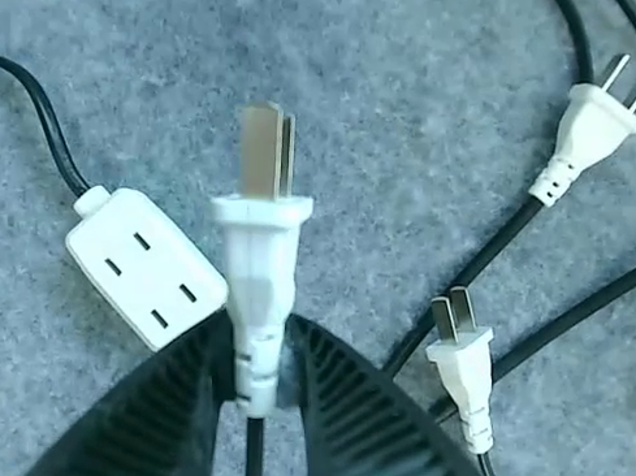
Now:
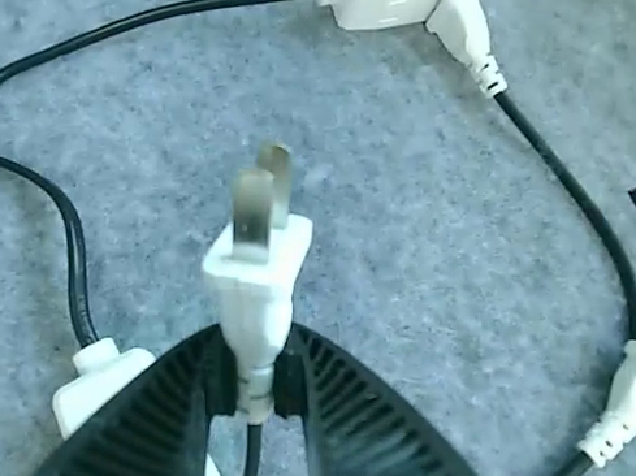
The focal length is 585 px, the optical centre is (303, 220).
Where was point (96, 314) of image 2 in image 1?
[86, 168]
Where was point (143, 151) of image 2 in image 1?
[84, 12]
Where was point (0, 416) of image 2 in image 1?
[35, 265]
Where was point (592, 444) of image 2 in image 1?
[540, 187]
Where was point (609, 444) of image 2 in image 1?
[556, 185]
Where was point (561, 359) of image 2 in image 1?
[513, 119]
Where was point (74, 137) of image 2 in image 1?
[18, 14]
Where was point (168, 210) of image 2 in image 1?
[121, 61]
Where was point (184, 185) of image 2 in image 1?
[129, 33]
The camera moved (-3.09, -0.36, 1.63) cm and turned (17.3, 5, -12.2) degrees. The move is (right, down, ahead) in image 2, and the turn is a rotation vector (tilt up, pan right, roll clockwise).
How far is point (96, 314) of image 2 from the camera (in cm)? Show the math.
Match in image 1: (86, 168)
Lens distortion: small
Corrected for the turn = (86, 168) rotated by (-17.3, -5, 12.2) degrees = (22, 294)
Parallax in x = 22 - 96 = -74 px
Pixels from centre = 22 - 303 = -281 px
Depth = (focal length * move right - pixels from centre * move ahead) / parallax = (585 * (-3.09) - (-281) * 1.63) / (-74) = (-1807.65 - (-458.03)) / (-74) = -1349.62 / (-74) = 18.2 cm
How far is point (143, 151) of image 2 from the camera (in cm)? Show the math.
Match in image 1: (84, 12)
Lens distortion: small
Corrected for the turn = (84, 12) rotated by (-17.3, -5, 12.2) degrees = (71, 148)
Parallax in x = 71 - 143 = -72 px
Pixels from centre = 71 - 303 = -232 px
Depth = (focal length * move right - pixels from centre * move ahead) / parallax = (585 * (-3.09) - (-232) * 1.63) / (-72) = (-1807.65 - (-378.16)) / (-72) = -1429.49 / (-72) = 19.9 cm
